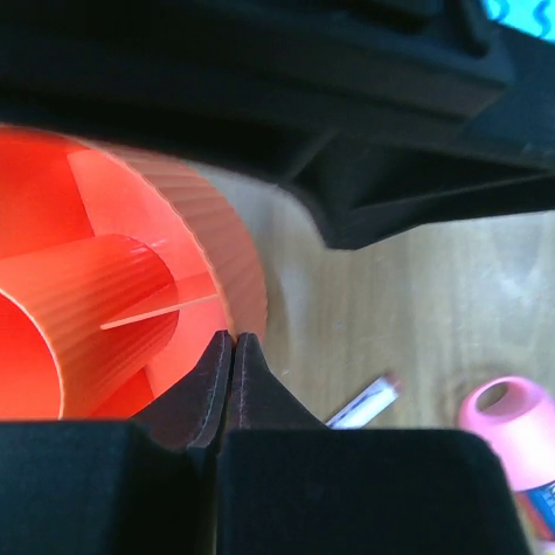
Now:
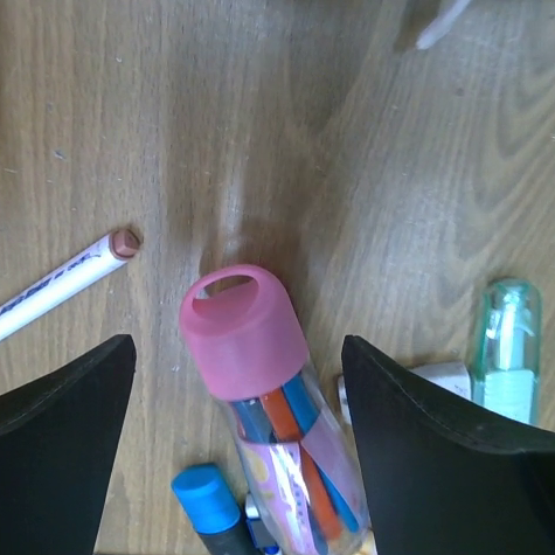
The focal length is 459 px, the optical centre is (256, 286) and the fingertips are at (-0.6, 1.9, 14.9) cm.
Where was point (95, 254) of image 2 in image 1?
[375, 392]
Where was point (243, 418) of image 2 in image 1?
[544, 512]
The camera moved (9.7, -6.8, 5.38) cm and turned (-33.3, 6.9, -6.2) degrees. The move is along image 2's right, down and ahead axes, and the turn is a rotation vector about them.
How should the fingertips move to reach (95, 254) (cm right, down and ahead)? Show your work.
In image 1: (375, 392)
Lens distortion: small
With the camera's turn undone = (375, 392) rotated by (33.3, -6.9, 6.2) degrees = (322, 127)
Shift in x = 322 - 95 = 227 px
Pixels from centre = 322 - 256 = 66 px
Depth = (focal length * move right - pixels from centre * move ahead) / shift = (459 * 9.7 - 66 * 5.38) / 227 = (4452.3 - 355.08) / 227 = 4097.22 / 227 = 18.0 cm
Right of the camera = (x - centre x) * depth / focal length = (95 - 256) * 18.0 / 459 = -6.3 cm
Down from the camera = (y - centre y) * depth / focal length = (254 - 286) * 18.0 / 459 = -1.3 cm
Offset = (right, down, depth) - fingertips = (-6.3, -1.3, 18.0) - (-0.6, 1.9, 14.9) = (-5.7, -3.2, 3.1) cm
Between the fingers? no
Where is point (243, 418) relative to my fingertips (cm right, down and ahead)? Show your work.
In image 1: (544, 512)
Lens distortion: small
With the camera's turn undone = (544, 512) rotated by (33.3, -6.9, 6.2) degrees = (438, 247)
Shift in x = 438 - 243 = 195 px
Pixels from centre = 438 - 256 = 182 px
Depth = (focal length * move right - pixels from centre * move ahead) / shift = (459 * 9.7 - 182 * 5.38) / 195 = (4452.3 - 979.16) / 195 = 3473.14 / 195 = 17.8 cm
Right of the camera = (x - centre x) * depth / focal length = (243 - 256) * 17.8 / 459 = -0.5 cm
Down from the camera = (y - centre y) * depth / focal length = (418 - 286) * 17.8 / 459 = 5.1 cm
Offset = (right, down, depth) - fingertips = (-0.5, 5.1, 17.8) - (-0.6, 1.9, 14.9) = (0.1, 3.2, 2.9) cm
Between the fingers? no
